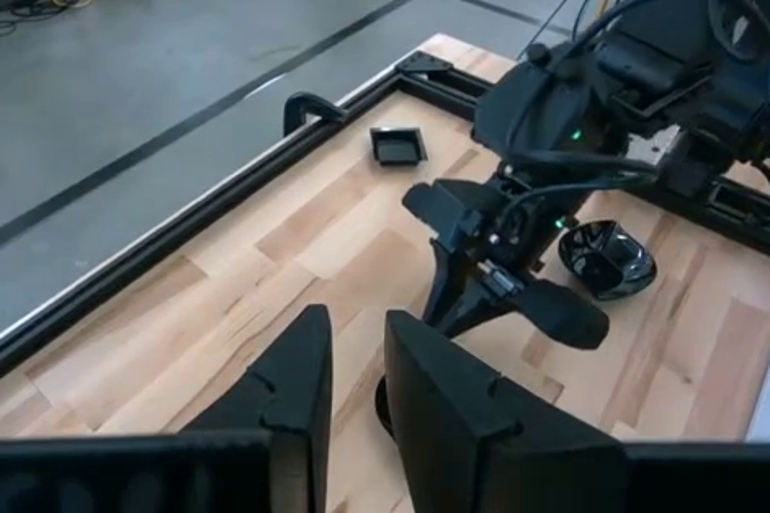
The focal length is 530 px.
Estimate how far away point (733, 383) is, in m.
0.44
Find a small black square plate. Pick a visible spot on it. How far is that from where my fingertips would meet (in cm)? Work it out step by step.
Where the fingertips would meet: pixel (364, 331), depth ≈ 11.0 cm
Small black square plate: pixel (399, 151), depth ≈ 62.8 cm
Forward = object depth - fingertip depth = 62.8 - 11.0 = 51.8 cm
Right of the fingertips ≈ 9.0 cm
Down from the fingertips ≈ -12.3 cm
Total distance = sqrt(forward^2 + right^2 + down^2) = sqrt(51.8^2 + 9.0^2 + (-12.3)^2) = 54.0 cm
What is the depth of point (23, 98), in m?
2.23
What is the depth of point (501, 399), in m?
0.07
